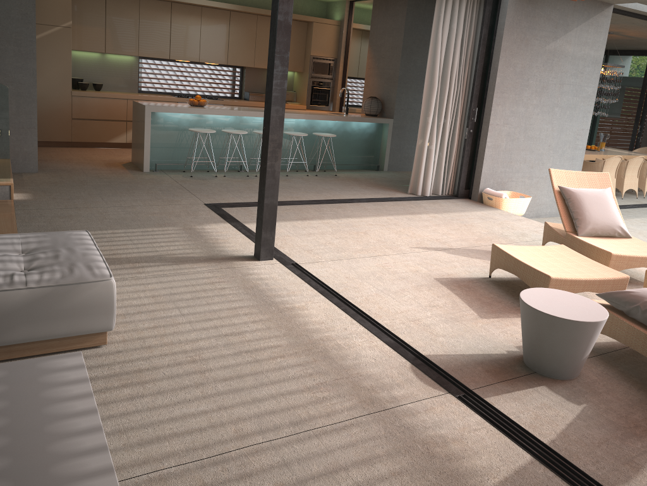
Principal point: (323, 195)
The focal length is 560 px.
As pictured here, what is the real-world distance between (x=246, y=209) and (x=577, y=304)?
3825 millimetres

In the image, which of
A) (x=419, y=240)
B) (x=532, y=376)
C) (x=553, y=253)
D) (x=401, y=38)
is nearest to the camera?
(x=532, y=376)

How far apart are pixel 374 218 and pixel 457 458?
4.13 metres

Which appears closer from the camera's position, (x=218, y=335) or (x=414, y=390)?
(x=414, y=390)

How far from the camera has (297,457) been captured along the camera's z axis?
89.0 inches

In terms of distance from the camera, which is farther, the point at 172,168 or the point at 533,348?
the point at 172,168

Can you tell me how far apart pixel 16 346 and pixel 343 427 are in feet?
5.39

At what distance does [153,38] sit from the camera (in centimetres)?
944

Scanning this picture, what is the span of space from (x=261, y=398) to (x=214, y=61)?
8305 mm

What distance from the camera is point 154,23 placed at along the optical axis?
30.8 ft

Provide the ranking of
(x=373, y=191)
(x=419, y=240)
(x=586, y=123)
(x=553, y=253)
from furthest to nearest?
(x=586, y=123) → (x=373, y=191) → (x=419, y=240) → (x=553, y=253)

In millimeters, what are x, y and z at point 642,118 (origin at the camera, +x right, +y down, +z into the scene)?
(8526, -2080, 14905)

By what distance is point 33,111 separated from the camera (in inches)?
267

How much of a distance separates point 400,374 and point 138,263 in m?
2.24

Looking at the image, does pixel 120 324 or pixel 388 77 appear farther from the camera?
pixel 388 77

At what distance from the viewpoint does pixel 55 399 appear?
2.07 meters

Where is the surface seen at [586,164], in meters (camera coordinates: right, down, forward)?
(5.04, -0.61, 10.69)

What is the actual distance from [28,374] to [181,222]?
10.6 feet

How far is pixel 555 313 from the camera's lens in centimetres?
303

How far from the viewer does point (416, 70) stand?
9502 millimetres

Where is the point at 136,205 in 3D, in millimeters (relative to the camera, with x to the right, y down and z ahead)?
(-1956, 104, 5849)

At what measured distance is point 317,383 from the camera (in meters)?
2.81

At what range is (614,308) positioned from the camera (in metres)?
3.50
